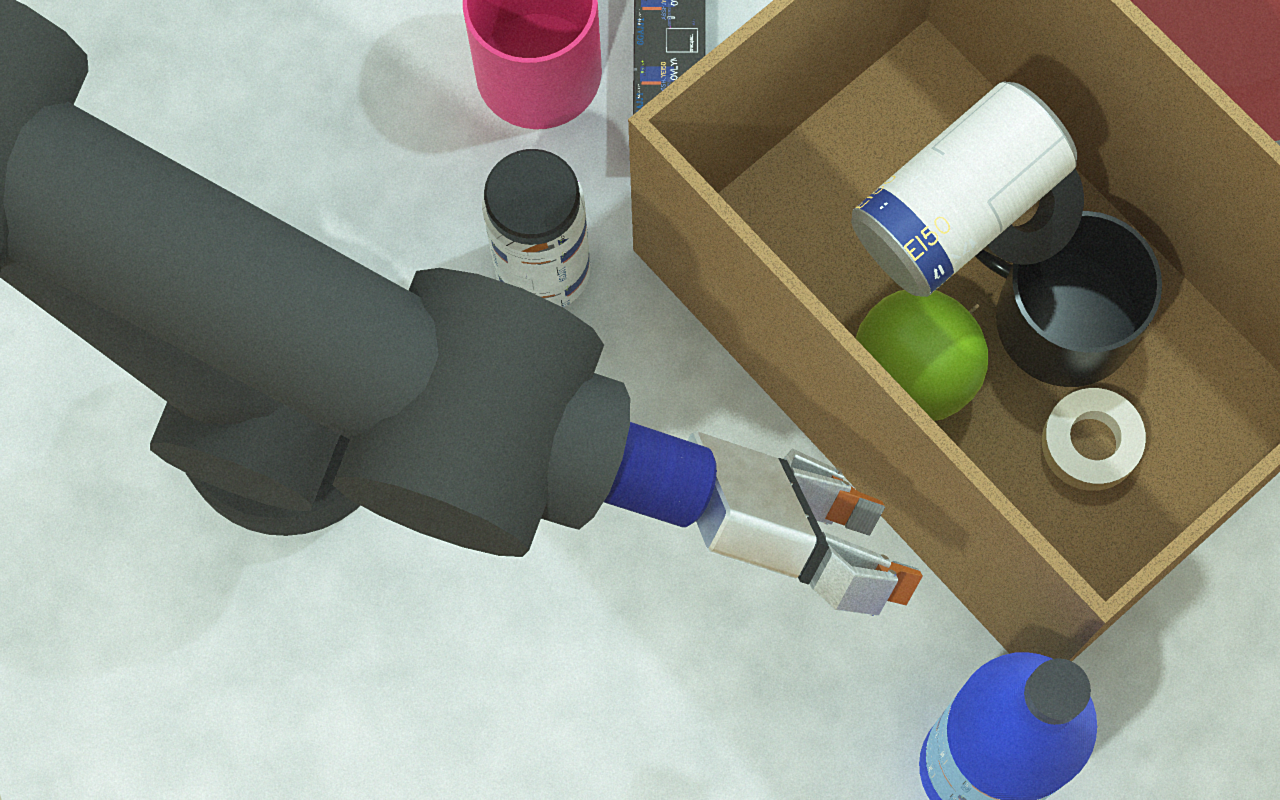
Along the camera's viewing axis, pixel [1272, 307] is 1.46 m out.
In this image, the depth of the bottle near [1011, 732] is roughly 1.23 m.
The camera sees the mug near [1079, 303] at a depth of 1.53 m.
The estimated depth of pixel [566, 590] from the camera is 1.49 m.
